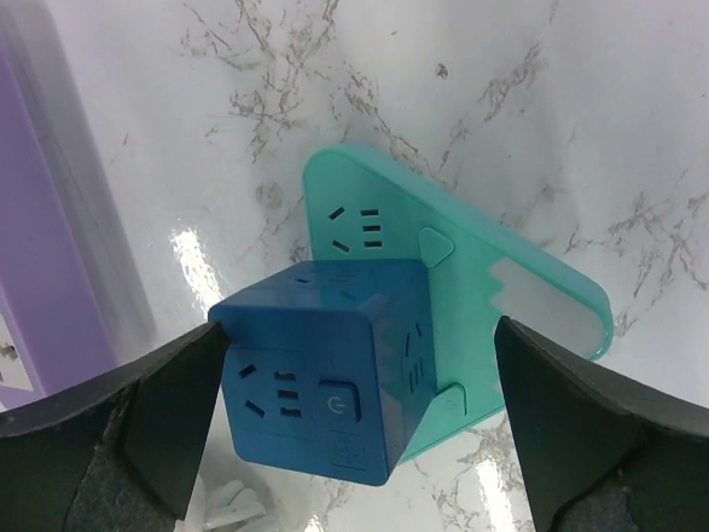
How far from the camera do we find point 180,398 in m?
0.115

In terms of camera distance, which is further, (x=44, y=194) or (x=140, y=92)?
(x=140, y=92)

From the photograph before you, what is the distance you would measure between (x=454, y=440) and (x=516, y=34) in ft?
0.676

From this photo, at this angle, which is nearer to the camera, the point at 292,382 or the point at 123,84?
the point at 292,382

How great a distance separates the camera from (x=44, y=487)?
6.7 centimetres

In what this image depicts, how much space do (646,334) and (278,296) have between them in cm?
20.8

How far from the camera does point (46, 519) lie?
0.068m

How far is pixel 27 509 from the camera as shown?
2.51 inches

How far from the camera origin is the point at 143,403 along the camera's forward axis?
0.314 ft

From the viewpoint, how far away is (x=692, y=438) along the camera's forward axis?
0.199 feet

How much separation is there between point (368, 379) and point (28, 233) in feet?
0.465

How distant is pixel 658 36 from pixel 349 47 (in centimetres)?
14.4

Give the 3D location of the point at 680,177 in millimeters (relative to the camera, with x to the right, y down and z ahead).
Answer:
(163, -44, 232)

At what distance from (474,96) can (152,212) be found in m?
0.158

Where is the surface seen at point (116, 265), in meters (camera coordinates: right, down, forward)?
(-0.112, 0.000, 0.225)

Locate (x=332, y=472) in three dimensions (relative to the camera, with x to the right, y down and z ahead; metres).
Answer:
(-0.007, 0.066, 0.150)

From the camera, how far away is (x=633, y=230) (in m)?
0.237

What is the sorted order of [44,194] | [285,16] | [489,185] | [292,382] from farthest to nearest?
[489,185] → [285,16] → [44,194] → [292,382]

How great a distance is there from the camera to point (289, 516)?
0.260m

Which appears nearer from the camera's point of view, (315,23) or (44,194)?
(44,194)

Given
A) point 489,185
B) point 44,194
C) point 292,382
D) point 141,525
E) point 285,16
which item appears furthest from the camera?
point 489,185

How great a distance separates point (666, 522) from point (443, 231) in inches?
5.05

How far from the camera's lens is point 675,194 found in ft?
0.767
